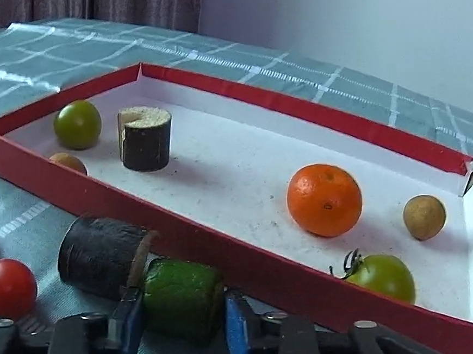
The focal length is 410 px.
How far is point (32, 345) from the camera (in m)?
0.085
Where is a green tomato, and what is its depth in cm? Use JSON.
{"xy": [77, 122], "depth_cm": 27.9}
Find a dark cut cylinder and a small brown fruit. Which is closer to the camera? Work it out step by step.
Dark cut cylinder: pixel (143, 127), depth ≈ 25.3 cm
Small brown fruit: pixel (424, 216), depth ≈ 21.9 cm
Compare the depths: 21.9 < 25.3
Closer: small brown fruit
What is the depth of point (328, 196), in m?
0.214
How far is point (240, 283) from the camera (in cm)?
18.2
